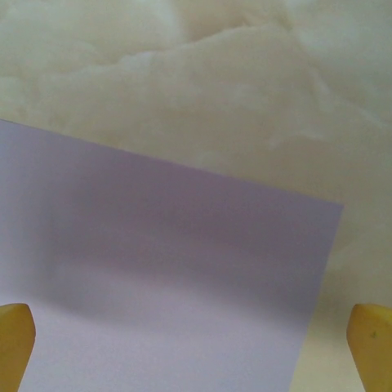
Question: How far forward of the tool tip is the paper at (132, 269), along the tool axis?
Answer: About 1.9 centimetres

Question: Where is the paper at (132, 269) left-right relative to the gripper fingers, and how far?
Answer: Left: 2.0 centimetres

